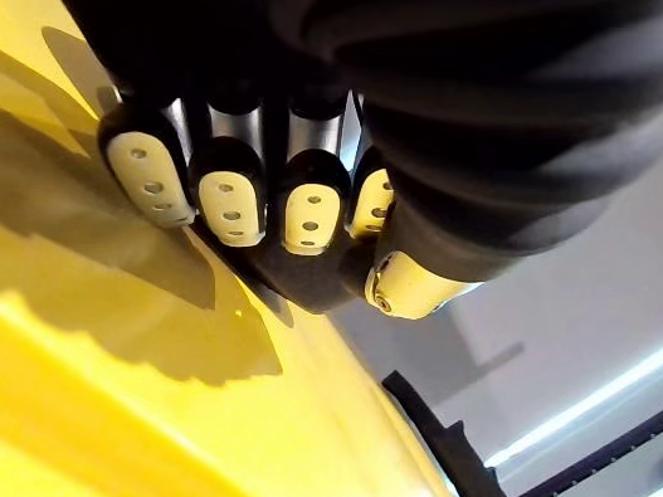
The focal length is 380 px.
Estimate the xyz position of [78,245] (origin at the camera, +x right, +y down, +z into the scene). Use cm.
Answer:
(-4.4, 0.0, 6.5)

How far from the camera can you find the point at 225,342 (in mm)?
92

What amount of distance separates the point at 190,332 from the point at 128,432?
4.0cm

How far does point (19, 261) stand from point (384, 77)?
0.046 meters

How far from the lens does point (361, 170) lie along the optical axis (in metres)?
0.094

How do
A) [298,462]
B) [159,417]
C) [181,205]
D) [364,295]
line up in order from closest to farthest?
1. [159,417]
2. [298,462]
3. [181,205]
4. [364,295]

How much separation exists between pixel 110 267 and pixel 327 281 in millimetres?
116

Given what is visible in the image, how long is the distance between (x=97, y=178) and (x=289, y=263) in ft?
0.272

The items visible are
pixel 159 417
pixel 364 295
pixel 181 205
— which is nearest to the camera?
pixel 159 417

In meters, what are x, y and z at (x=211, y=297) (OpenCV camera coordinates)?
(-0.033, 0.014, 0.103)

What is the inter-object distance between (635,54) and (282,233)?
0.100 meters

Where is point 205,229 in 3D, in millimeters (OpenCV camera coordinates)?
(-57, -8, 170)

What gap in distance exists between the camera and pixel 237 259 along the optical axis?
15.4cm

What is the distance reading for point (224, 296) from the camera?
0.369ft

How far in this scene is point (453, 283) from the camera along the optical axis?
0.284 ft

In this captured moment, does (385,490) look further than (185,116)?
Yes

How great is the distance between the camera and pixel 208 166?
0.085 metres

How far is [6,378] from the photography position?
49mm

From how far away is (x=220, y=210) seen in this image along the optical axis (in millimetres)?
96

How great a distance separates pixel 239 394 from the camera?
0.078 m

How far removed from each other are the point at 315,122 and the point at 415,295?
50mm

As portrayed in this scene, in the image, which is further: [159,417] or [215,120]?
[215,120]

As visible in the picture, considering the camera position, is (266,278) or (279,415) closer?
(279,415)
